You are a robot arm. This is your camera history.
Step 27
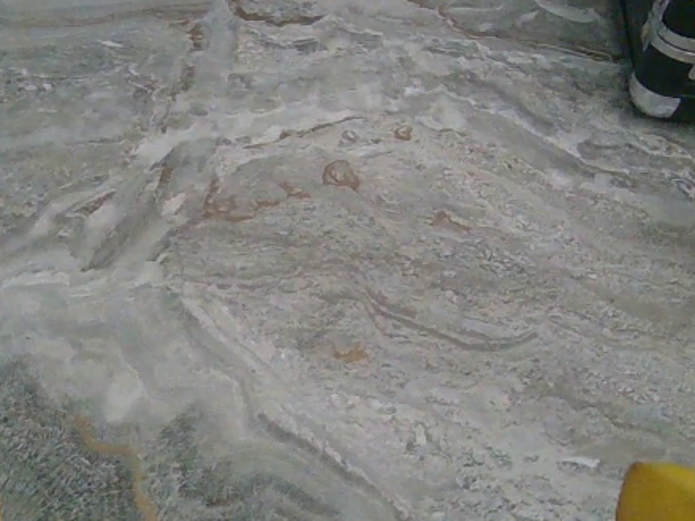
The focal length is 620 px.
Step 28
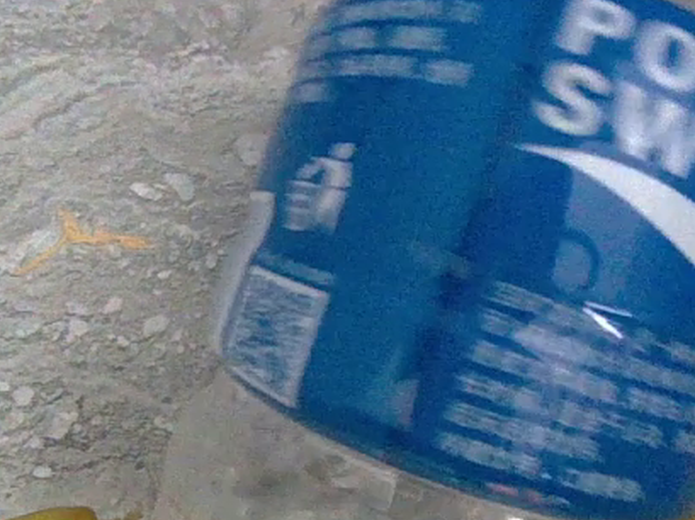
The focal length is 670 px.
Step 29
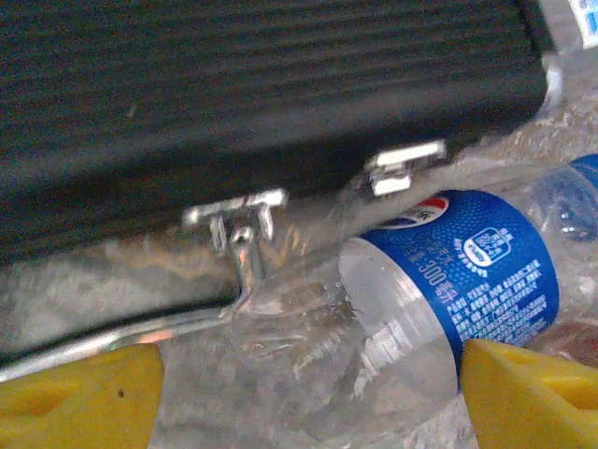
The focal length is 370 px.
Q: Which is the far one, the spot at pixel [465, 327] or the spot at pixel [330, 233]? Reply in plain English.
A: Of the spot at pixel [465, 327] and the spot at pixel [330, 233], the camera is farther from the spot at pixel [330, 233].
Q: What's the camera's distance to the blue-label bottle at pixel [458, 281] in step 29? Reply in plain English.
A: The camera depth at the blue-label bottle at pixel [458, 281] in step 29 is 9.4 cm.
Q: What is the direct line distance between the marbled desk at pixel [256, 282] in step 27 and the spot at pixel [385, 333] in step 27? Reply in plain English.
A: The 3D distance between the marbled desk at pixel [256, 282] in step 27 and the spot at pixel [385, 333] in step 27 comes to 4.4 cm.
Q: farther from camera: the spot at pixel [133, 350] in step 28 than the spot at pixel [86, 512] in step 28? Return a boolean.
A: true
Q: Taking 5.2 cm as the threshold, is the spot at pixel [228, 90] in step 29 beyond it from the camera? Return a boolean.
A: true
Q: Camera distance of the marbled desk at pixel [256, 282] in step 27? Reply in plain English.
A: Along the camera's viewing axis, the marbled desk at pixel [256, 282] in step 27 is 19.7 cm out.
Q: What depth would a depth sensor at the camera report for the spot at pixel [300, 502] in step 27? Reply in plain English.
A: The picture puts the spot at pixel [300, 502] in step 27 at a depth of 15.5 cm.
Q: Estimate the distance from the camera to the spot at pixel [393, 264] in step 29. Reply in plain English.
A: Looking through the camera, the spot at pixel [393, 264] in step 29 is about 9.6 cm away.
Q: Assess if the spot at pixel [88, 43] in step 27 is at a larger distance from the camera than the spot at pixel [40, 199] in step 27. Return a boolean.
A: true
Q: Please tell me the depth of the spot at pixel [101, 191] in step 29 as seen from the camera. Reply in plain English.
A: The distance between the lens and the spot at pixel [101, 191] in step 29 is 8.3 cm.
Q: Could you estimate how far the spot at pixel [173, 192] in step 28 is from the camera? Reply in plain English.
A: The distance between the camera and the spot at pixel [173, 192] in step 28 comes out to 11.4 cm.
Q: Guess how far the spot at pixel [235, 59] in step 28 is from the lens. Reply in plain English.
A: The estimated depth of the spot at pixel [235, 59] in step 28 from the camera is 11.4 cm.
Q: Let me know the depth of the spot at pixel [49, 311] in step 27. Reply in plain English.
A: The picture puts the spot at pixel [49, 311] in step 27 at a depth of 18.8 cm.
